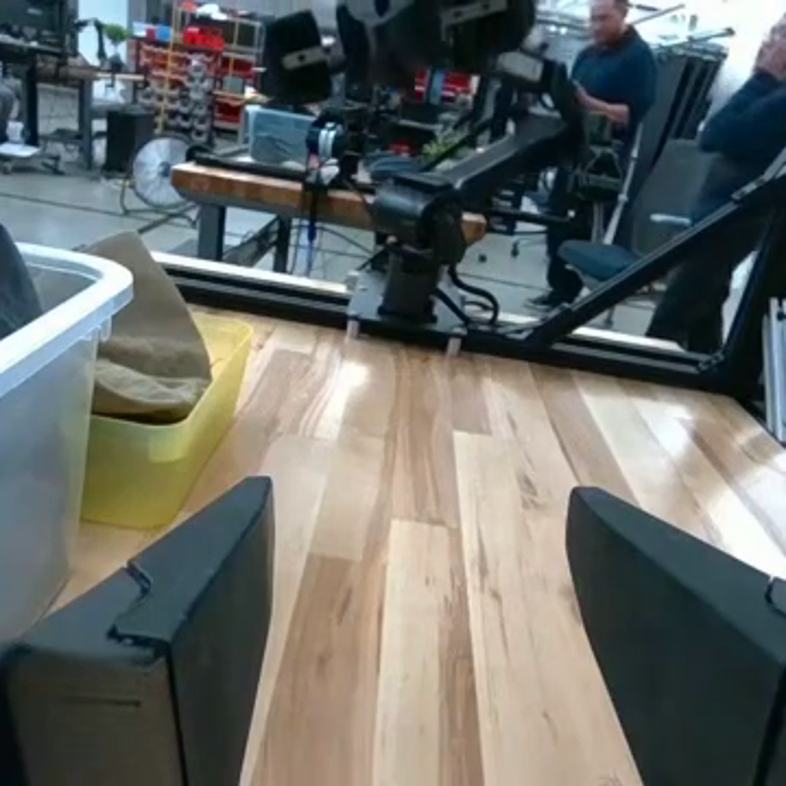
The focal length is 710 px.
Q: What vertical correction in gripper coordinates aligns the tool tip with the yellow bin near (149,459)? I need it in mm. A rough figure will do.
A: 109 millimetres down
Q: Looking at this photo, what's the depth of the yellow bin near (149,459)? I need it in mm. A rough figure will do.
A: around 392 millimetres
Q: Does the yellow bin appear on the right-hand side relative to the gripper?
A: no
